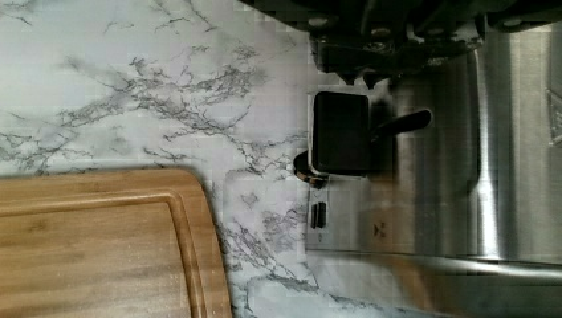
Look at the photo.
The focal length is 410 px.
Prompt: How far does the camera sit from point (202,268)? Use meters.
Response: That's 0.277 m.

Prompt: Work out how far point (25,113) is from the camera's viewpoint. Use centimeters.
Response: The depth is 29.3 cm.

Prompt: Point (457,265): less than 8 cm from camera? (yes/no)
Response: no

